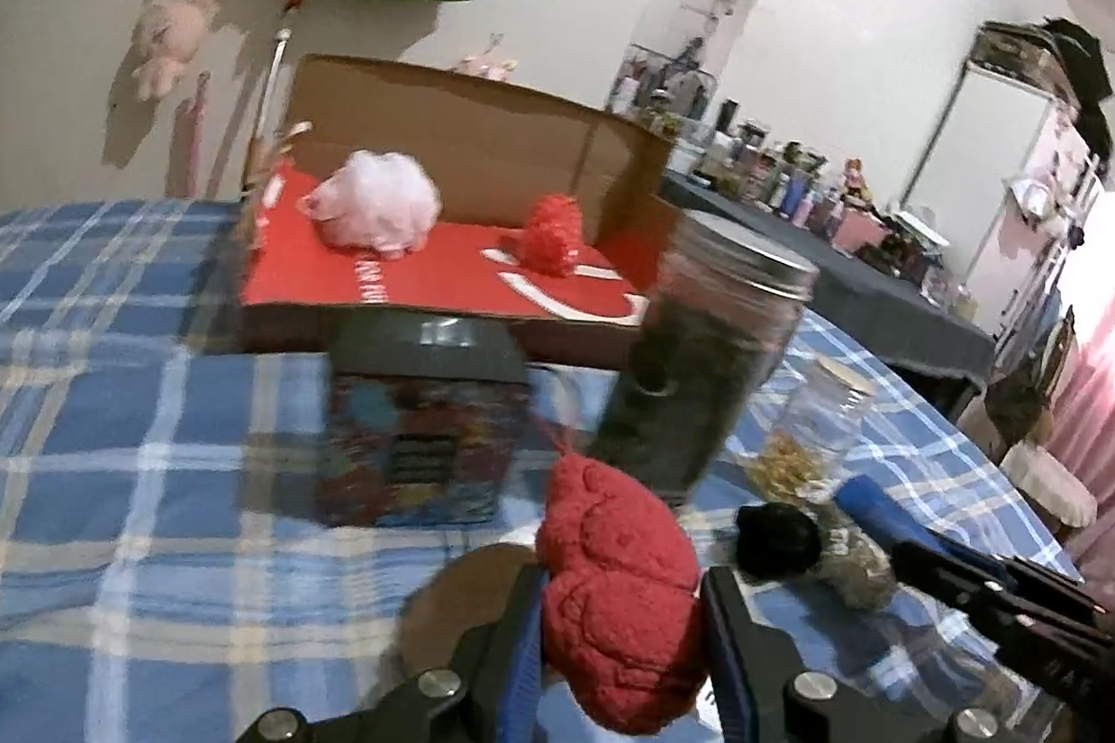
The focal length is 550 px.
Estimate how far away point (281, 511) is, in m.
0.168
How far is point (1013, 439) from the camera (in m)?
1.849
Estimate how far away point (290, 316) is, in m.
0.208
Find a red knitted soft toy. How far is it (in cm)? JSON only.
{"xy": [621, 607], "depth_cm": 10.3}
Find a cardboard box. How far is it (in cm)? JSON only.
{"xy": [496, 144], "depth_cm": 43.7}
